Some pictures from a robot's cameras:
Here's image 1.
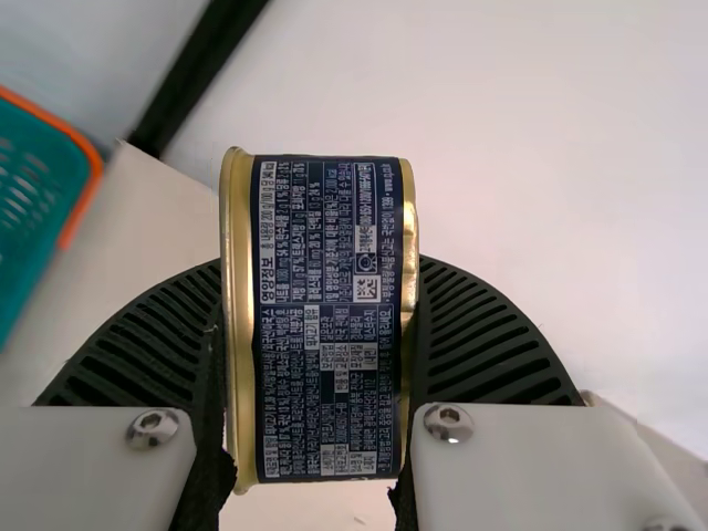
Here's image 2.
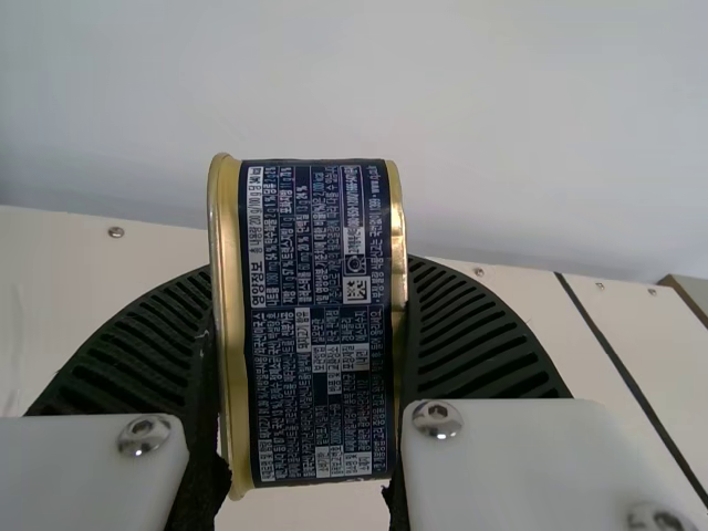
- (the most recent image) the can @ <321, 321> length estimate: 79mm
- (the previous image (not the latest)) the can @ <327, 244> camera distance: 102mm
